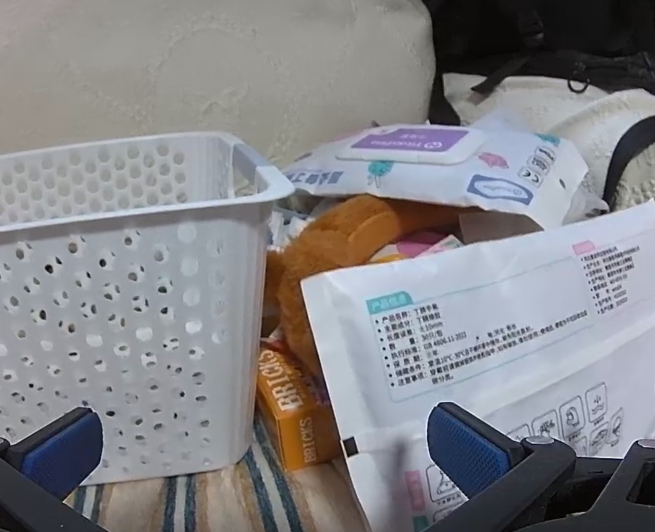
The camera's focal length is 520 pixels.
Question: the brown plush toy at (336, 247) further than 200 mm from cam
Answer yes or no.
Answer: yes

Question: Would the white perforated basket at (19, 302) be more than 500 mm from the camera in this shot? Answer yes or no.
Answer: no

Question: i need the depth for the purple lid at (414, 141)
Answer: 393 mm

Question: Depth reading at the flat white glove packet at (488, 323)?
Answer: 224 mm

Question: Please report the distance between the lens and the spot at pixel (631, 68).
Answer: 462 mm

Question: How distant is the flat white glove packet at (488, 323) from the spot at pixel (385, 403)?
Answer: 62 mm

Question: Identify the one closer to the camera: the cream back cushion at (53, 5) or the spot at pixel (391, 316).
Answer: the spot at pixel (391, 316)

Question: Camera-to-spot at pixel (45, 195) range?
Answer: 343 mm

